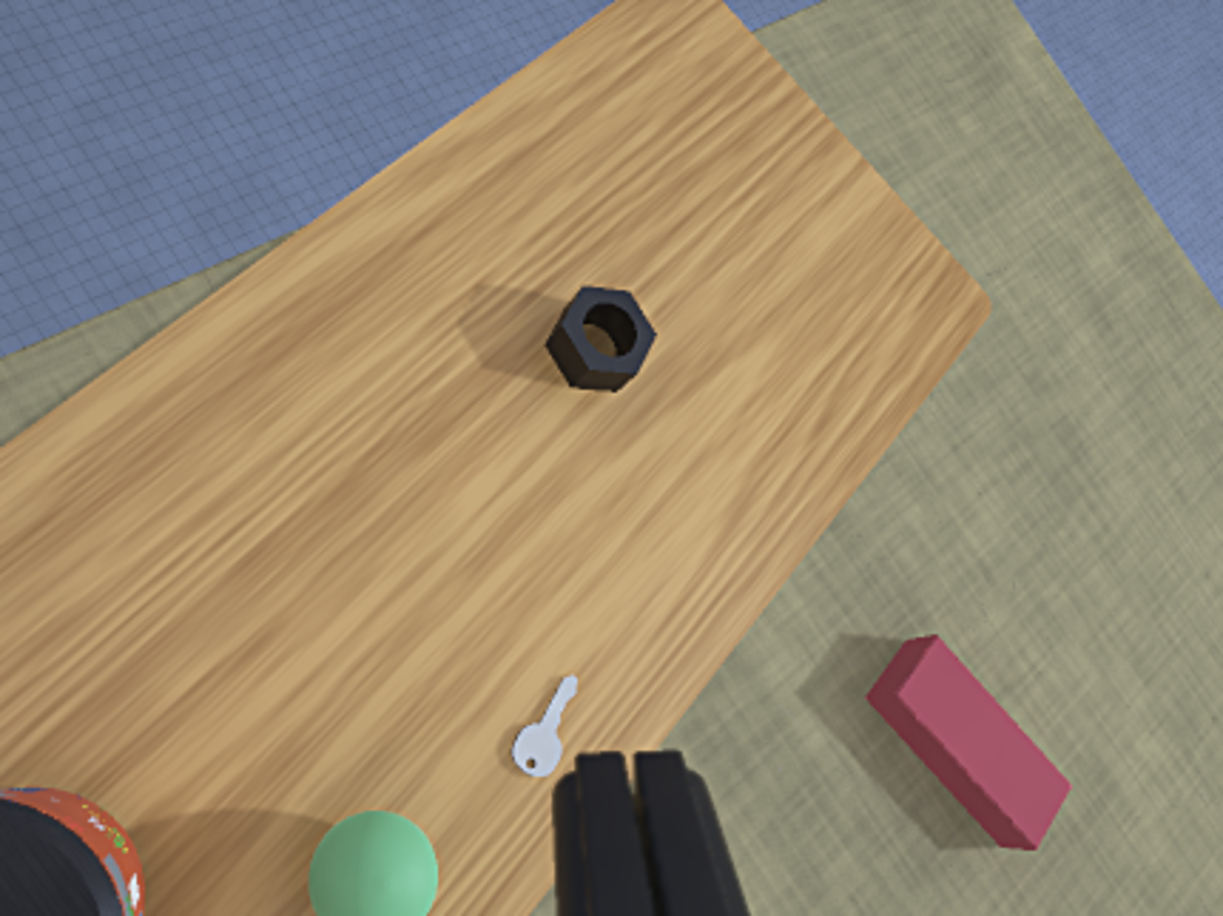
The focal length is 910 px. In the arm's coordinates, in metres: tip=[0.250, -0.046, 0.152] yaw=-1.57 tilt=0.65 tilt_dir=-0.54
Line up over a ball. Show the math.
Ball: pixel (374, 877)
Going straight down, the gripper lands at: (335, 780)
Error right in the image ≈ 0.006 m
Error up in the image ≈ -0.029 m
Image right, in the arm's axes = (cos(yaw), sin(yaw)) = (cos(-1.57), sin(-1.57)) = (0.001, -1.000)
Image up, in the arm's axes = (-sin(yaw), cos(yaw)) = (1.000, 0.001)
Move = error right × image right + error up × image up = 0.006 × (0.001, -1.000) + (-0.029) × (1.000, 0.001) = (-0.029, -0.006) m
New position = tip + move = (0.250, -0.046) + (-0.029, -0.006) = (0.221, -0.052) m
Length of the move = √((-0.029)² + (-0.006)²) = 0.030 m
Lined up before the move (within 0.02 m)? 0.030 ≥ 0.02, so no
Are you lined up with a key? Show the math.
Key: pixel (544, 735)
Going straight down, the gripper lands at: (335, 780)
Error right in the image ≈ 0.079 m
Error up in the image ≈ 0.015 m
Image right, in the arm's axes = (cos(yaw), sin(yaw)) = (cos(-1.57), sin(-1.57)) = (0.001, -1.000)
Image up, in the arm's axes = (-sin(yaw), cos(yaw)) = (1.000, 0.001)
Move = error right × image right + error up × image up = 0.079 × (0.001, -1.000) + 0.015 × (1.000, 0.001) = (0.015, -0.079) m
New position = tip + move = (0.250, -0.046) + (0.015, -0.079) = (0.265, -0.125) m
Length of the move = √(0.015² + (-0.079)²) = 0.080 m
Lined up (within 0.02 m)? 0.080 ≥ 0.02, so no
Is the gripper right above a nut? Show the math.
Nut: pixel (618, 328)
Going straight down, the gripper lands at: (335, 780)
Error right in the image ≈ 0.118 m
Error up in the image ≈ 0.190 m
Image right, in the arm's axes = (cos(yaw), sin(yaw)) = (cos(-1.57), sin(-1.57)) = (0.001, -1.000)
Image up, in the arm's axes = (-sin(yaw), cos(yaw)) = (1.000, 0.001)
Move = error right × image right + error up × image up = 0.118 × (0.001, -1.000) + 0.190 × (1.000, 0.001) = (0.190, -0.118) m
New position = tip + move = (0.250, -0.046) + (0.190, -0.118) = (0.440, -0.164) m
Length of the move = √(0.190² + (-0.118)²) = 0.224 m
Lined up (within 0.02 m)? 0.224 ≥ 0.02, so no
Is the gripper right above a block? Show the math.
Block: pixel (971, 743)
Going straight down, the gripper lands at: (335, 780)
Error right in the image ≈ 0.274 m
Error up in the image ≈ 0.009 m
Image right, in the arm's axes = (cos(yaw), sin(yaw)) = (cos(-1.57), sin(-1.57)) = (0.001, -1.000)
Image up, in the arm's axes = (-sin(yaw), cos(yaw)) = (1.000, 0.001)
Move = error right × image right + error up × image up = 0.274 × (0.001, -1.000) + 0.009 × (1.000, 0.001) = (0.009, -0.274) m
New position = tip + move = (0.250, -0.046) + (0.009, -0.274) = (0.259, -0.320) m
Length of the move = √(0.009² + (-0.274)²) = 0.274 m
Lined up (within 0.02 m)? 0.274 ≥ 0.02, so no
